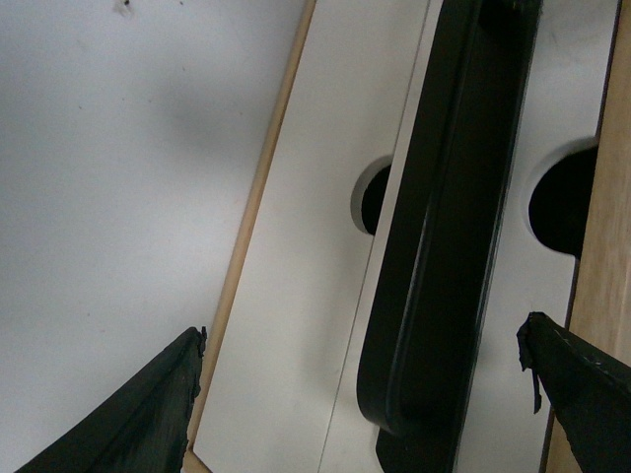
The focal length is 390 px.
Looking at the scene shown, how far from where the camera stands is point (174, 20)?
0.750 ft

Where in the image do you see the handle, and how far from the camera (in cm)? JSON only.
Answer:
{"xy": [444, 247], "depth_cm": 12.3}

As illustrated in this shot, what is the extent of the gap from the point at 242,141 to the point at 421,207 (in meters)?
0.17

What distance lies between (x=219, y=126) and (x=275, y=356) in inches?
5.85

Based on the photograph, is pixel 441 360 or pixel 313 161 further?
pixel 313 161

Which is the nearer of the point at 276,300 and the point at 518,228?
the point at 518,228

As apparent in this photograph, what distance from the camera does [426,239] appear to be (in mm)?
120

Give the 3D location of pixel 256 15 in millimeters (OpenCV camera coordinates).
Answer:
(-40, -154, 266)

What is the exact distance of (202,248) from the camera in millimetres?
251

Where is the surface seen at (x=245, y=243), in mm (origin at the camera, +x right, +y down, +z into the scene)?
(-46, 2, 256)

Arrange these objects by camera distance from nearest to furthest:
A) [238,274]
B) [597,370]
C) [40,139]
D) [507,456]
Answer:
[597,370], [507,456], [40,139], [238,274]

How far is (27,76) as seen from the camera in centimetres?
18.4

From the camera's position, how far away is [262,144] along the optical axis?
27.6 centimetres

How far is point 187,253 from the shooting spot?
24.5 centimetres

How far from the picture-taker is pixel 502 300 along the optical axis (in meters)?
0.12

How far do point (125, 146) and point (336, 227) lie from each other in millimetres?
126

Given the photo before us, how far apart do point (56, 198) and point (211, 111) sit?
0.10 m

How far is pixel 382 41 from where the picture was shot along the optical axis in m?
0.20
